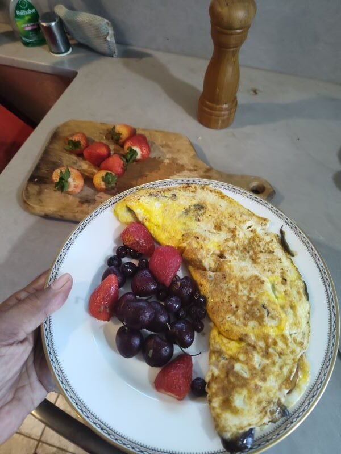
### Roughly how far is the omelette at (235, 300) from the strawberry at (175, 377) in the actual scene?
[1] 48 mm
[2] 89 mm
[2] 89 mm

### For this image, is the wooden cutting board less than 1000 mm away from the camera?
[1] Yes
[2] No
[1] Yes

### Depth estimate for the surface at (247, 308), please.
[1] 144 mm
[2] 228 mm
[3] 92 mm
[4] 359 mm
[4] 359 mm

